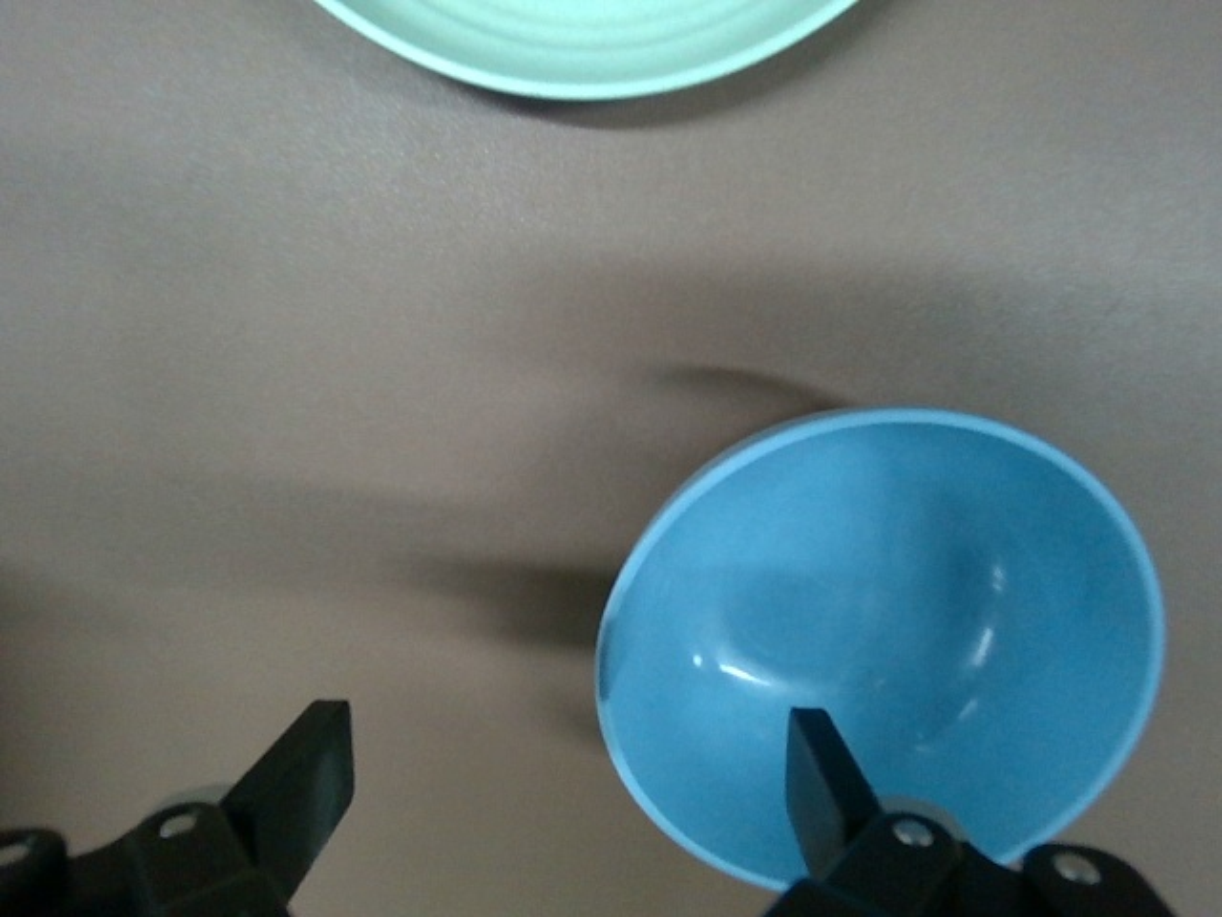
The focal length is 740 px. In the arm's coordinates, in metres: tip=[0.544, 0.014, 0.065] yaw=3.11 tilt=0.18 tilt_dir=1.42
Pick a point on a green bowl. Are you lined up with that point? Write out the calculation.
Green bowl: at (545, 48)
Where the gripper would land: (589, 602)
Offset right in the image: about -0.005 m
Offset up in the image: about 0.154 m
Image right, in the arm's axes = (cos(yaw), sin(yaw)) = (cos(3.11), sin(3.11)) = (-1.000, 0.032)
Image up, in the arm's axes = (-sin(yaw), cos(yaw)) = (-0.032, -1.000)
Move = offset right * image right + offset up * image up = -0.005 * (-1.000, 0.032) + 0.154 * (-0.032, -1.000) = (0.000, -0.154) m
New position = tip + move = (0.544, 0.014) + (0.000, -0.154) = (0.544, -0.140) m
Length of the move = sqrt(0.000^2 + (-0.154)^2) = 0.154 m
Lined up (within 0.02 m)? 0.154 >= 0.02, so no
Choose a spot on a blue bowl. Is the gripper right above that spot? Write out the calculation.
Blue bowl: at (909, 572)
Where the gripper would land: (589, 602)
Offset right in the image: about 0.098 m
Offset up in the image: about 0.012 m
Image right, in the arm's axes = (cos(yaw), sin(yaw)) = (cos(3.11), sin(3.11)) = (-1.000, 0.032)
Image up, in the arm's axes = (-sin(yaw), cos(yaw)) = (-0.032, -1.000)
Move = offset right * image right + offset up * image up = 0.098 * (-1.000, 0.032) + 0.012 * (-0.032, -1.000) = (-0.098, -0.009) m
New position = tip + move = (0.544, 0.014) + (-0.098, -0.009) = (0.446, 0.005) m
Length of the move = sqrt((-0.098)^2 + (-0.009)^2) = 0.098 m
Lined up (within 0.02 m)? 0.098 >= 0.02, so no
